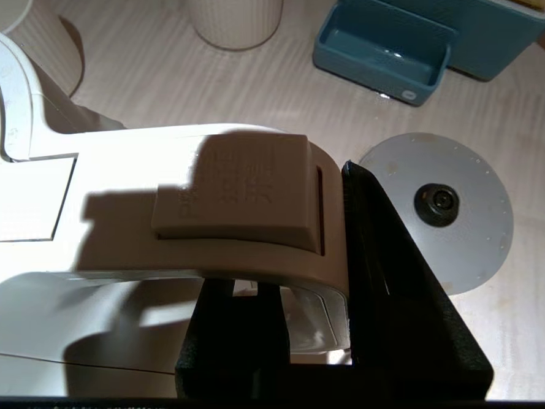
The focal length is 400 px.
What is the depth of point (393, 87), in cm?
37.0
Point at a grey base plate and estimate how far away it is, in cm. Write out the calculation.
Position in the image: (416, 159)
Opposite edges: (405, 134), (496, 271)
Apparent span = sqrt((496 - 405)^2 + (271 - 134)^2) = 164 px
Real span ≈ 13.8 cm
Depth = focal length * real span / apparent span = 400 * 13.8 / 164 = 33.7 cm
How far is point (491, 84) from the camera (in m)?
0.399
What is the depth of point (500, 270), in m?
0.329
